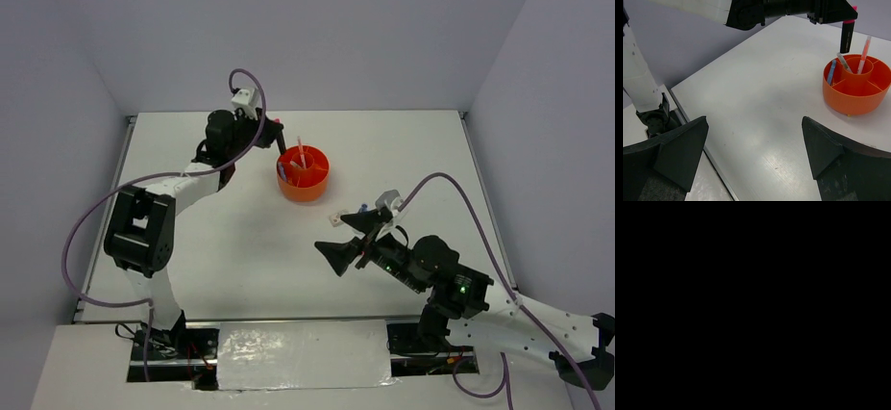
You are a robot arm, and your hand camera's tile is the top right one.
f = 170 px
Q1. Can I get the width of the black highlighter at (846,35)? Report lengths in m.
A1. 0.026 m

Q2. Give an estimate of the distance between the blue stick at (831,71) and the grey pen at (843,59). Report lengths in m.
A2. 0.073 m

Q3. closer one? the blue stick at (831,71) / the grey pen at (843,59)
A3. the grey pen

